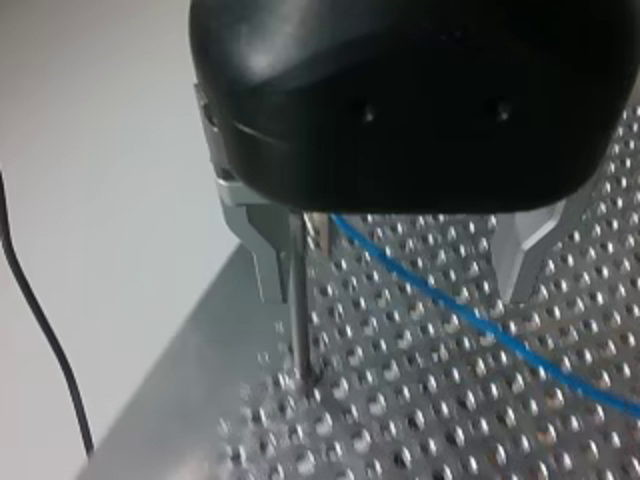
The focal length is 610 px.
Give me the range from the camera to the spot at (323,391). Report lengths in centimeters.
30.3 cm
